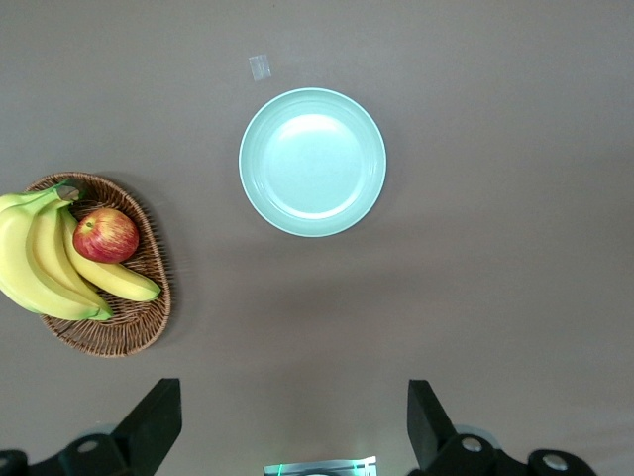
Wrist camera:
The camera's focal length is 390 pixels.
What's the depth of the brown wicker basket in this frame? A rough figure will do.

0.59 m

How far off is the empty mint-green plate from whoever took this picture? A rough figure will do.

0.53 m

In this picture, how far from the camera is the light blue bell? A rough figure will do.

no light blue bell in view

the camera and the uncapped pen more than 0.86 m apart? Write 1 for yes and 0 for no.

no uncapped pen in this image

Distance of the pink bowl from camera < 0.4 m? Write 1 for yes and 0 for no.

no pink bowl visible

